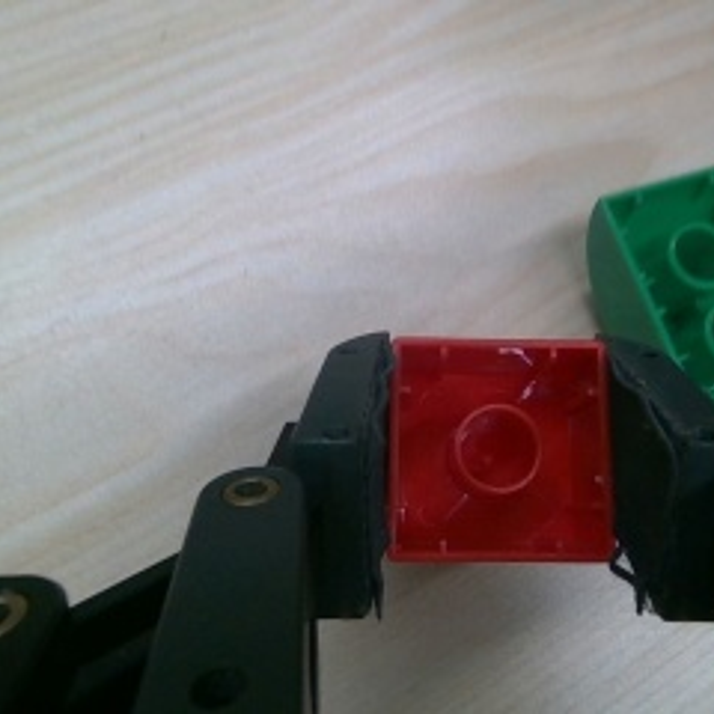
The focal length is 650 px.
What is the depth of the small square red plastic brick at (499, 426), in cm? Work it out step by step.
Actual span ≈ 3.1 cm
Edges: (499, 340), (499, 560)
Span in the image = 560 - 340 = 220 px
Depth = focal length * actual span / span in the image = 650 * 3.1 / 220 = 9.2 cm
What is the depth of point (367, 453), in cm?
7.9
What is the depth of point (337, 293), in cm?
13.6
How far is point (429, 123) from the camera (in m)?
0.149
